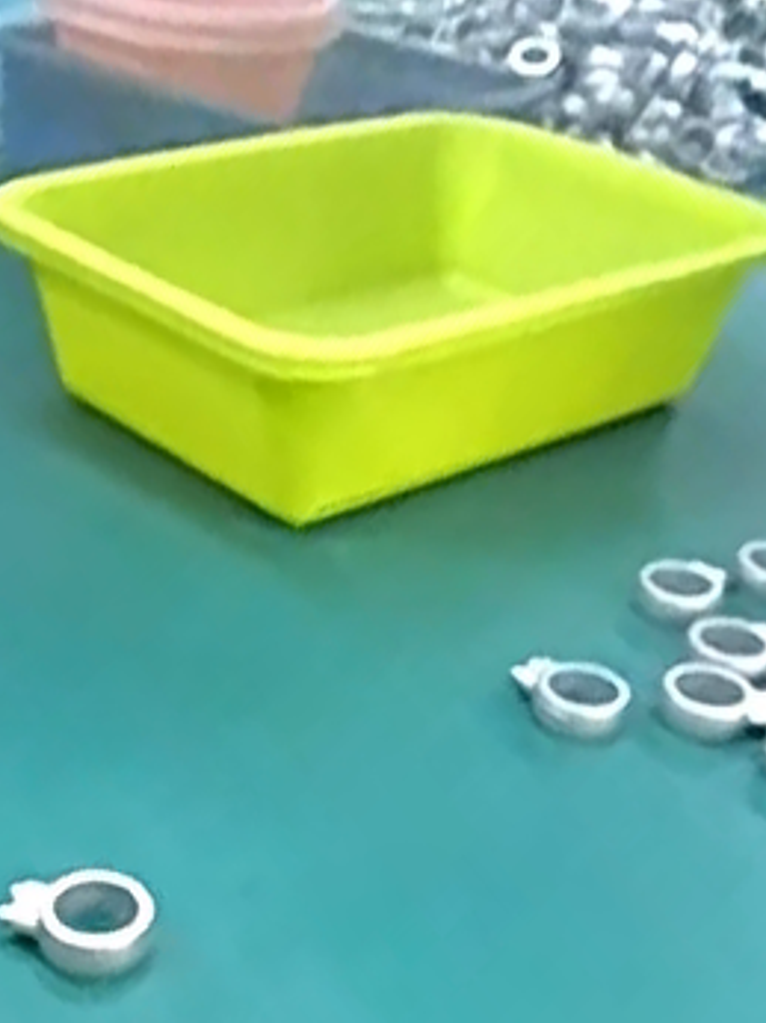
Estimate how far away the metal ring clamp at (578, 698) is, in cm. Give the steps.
Opposite edges: (510, 675), (631, 688)
Actual size ≈ 3.4 cm
Size in pixels = sqrt((631 - 510)^2 + (688 - 675)^2) = 122 px
Focal length ≈ 1770 px
Distance = focal length * actual size / size in pixels = 1770 * 3.4 / 122 = 49.3 cm
